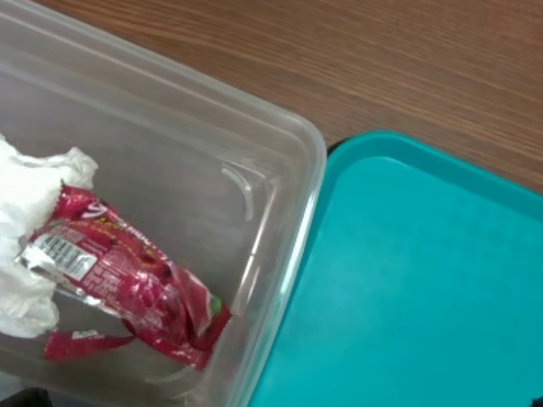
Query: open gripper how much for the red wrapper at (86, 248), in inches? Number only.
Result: 1.6
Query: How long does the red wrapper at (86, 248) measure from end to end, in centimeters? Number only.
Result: 12.1
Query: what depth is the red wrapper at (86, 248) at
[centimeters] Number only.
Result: 25.0
